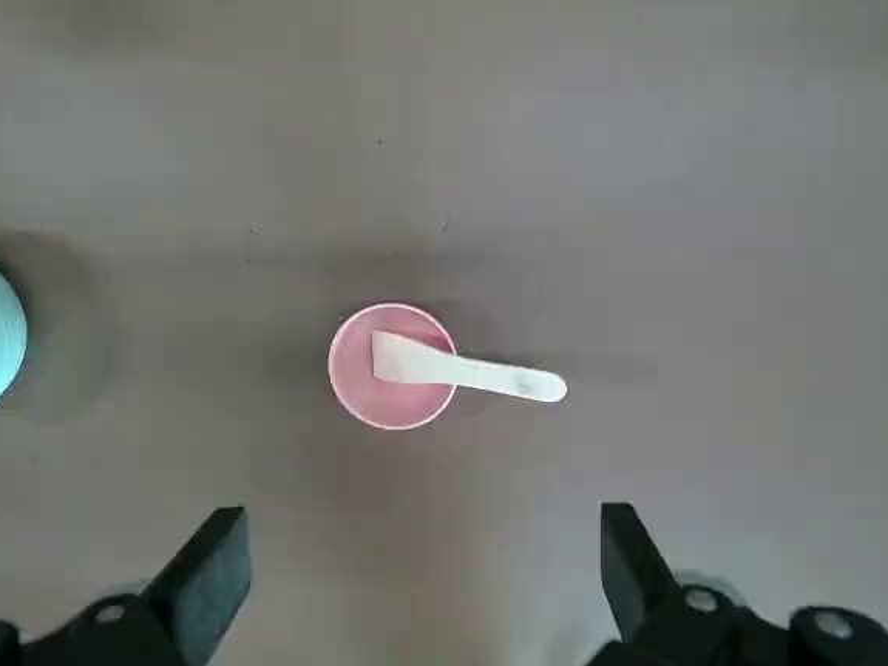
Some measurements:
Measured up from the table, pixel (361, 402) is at 4.8 cm.
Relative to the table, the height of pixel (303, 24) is 0.0 cm.
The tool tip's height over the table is 43.2 cm.
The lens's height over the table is 57.4 cm.
